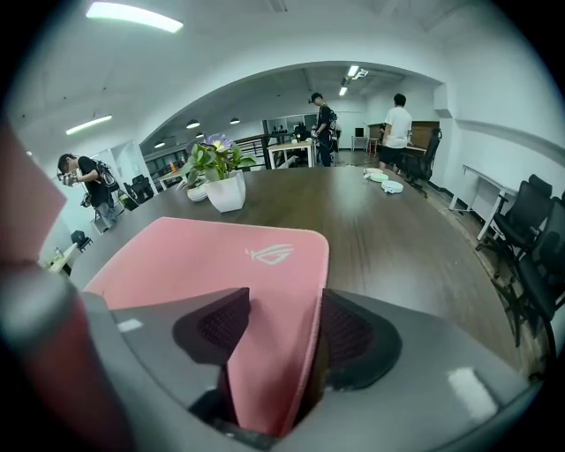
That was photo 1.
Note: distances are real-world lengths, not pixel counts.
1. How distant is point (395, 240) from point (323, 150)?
2768mm.
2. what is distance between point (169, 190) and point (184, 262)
770mm.
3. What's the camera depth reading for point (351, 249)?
141mm.
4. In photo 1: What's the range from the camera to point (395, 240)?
137mm.
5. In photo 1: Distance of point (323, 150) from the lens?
2393mm.
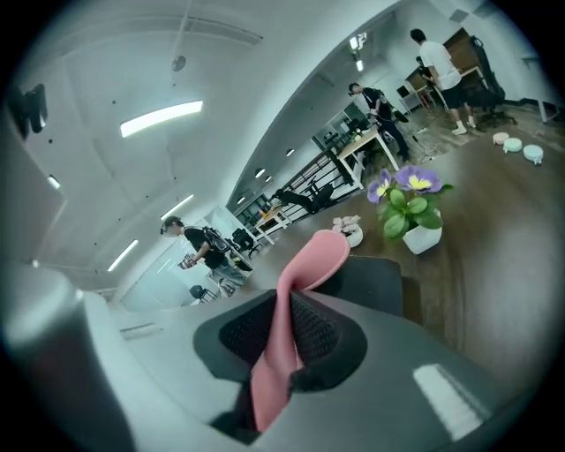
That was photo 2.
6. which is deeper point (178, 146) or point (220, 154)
Point (220, 154).
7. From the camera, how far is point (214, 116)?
2540mm.
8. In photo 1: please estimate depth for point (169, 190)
633mm.
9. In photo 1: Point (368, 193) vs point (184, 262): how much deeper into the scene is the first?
90mm.
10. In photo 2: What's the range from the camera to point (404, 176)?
143mm.
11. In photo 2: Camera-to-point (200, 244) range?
1353mm.
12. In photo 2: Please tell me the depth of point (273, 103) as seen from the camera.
1966mm.
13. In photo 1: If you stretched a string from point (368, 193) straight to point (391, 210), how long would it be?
70mm.
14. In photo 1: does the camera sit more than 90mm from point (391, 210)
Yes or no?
Yes.
